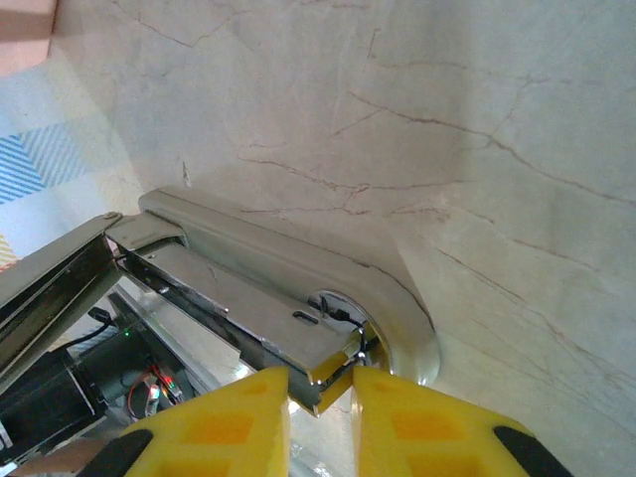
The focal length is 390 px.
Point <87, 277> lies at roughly 0.166 m from the camera.
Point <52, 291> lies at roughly 0.153 m from the camera.
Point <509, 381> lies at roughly 0.076 m from the camera.
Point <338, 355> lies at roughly 0.089 m from the camera.
